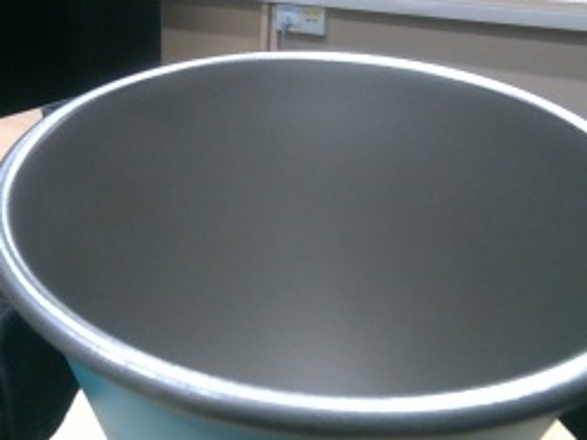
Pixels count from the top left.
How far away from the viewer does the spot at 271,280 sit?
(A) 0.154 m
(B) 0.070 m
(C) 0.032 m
(A) 0.154 m
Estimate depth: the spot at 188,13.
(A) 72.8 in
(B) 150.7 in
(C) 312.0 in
(A) 72.8 in
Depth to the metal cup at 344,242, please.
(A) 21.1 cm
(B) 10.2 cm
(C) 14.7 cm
(C) 14.7 cm
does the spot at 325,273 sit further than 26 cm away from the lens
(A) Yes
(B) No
(B) No
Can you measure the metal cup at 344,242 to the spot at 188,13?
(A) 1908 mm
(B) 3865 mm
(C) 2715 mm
(A) 1908 mm
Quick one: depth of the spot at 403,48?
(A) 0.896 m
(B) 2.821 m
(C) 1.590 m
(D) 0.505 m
(C) 1.590 m
